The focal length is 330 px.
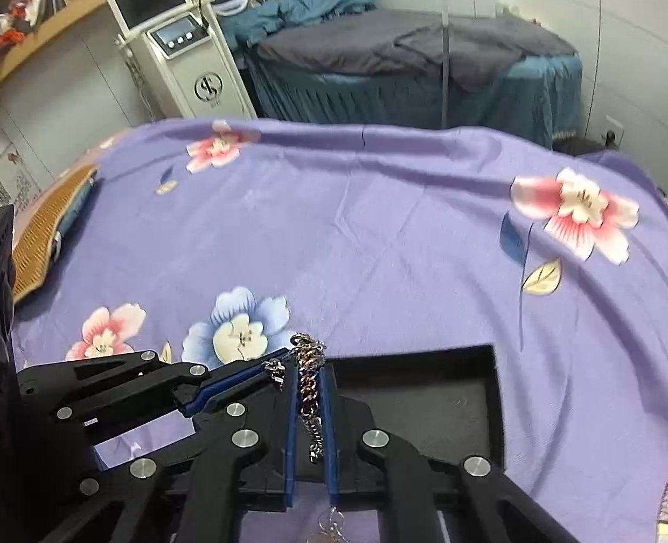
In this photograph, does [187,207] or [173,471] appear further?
[187,207]

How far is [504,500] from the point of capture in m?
0.05

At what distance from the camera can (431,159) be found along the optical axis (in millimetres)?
411

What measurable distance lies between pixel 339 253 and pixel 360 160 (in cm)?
15.6

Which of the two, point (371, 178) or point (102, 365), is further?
point (371, 178)

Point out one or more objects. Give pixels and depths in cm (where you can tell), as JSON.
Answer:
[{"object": "chain", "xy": [310, 365]}, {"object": "sheet", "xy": [387, 242], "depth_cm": 35.8}, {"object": "black tray", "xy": [442, 409], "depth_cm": 23.3}]

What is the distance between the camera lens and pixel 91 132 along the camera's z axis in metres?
1.39

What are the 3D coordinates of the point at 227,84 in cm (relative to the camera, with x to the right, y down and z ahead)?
(-46.6, -86.1, 128.1)

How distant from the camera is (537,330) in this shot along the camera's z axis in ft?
0.80

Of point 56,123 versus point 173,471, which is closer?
point 173,471

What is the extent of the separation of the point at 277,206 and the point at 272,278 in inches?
4.90

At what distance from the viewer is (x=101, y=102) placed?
4.348 ft

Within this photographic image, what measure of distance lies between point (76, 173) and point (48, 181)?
4.325 feet

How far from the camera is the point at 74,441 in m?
0.08

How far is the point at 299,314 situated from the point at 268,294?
0.162 ft

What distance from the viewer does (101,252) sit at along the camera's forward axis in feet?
1.58

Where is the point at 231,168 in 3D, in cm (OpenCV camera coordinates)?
(-17.6, -18.2, 54.1)

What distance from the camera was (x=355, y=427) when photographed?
0.08 m
